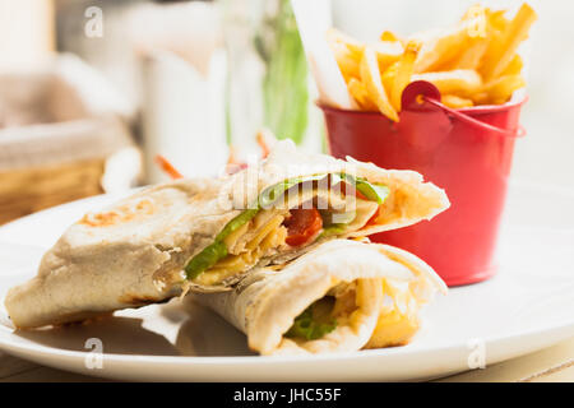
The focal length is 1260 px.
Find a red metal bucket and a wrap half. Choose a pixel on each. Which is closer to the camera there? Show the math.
Red metal bucket: pixel (444, 163), depth ≈ 50.0 cm
Wrap half: pixel (216, 233), depth ≈ 42.3 cm
Depths: 42.3 < 50.0
Closer: wrap half
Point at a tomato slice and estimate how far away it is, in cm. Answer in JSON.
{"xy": [302, 225], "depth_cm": 44.7}
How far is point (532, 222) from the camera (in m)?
0.575
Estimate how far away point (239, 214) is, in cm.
42.5
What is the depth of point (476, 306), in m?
0.480
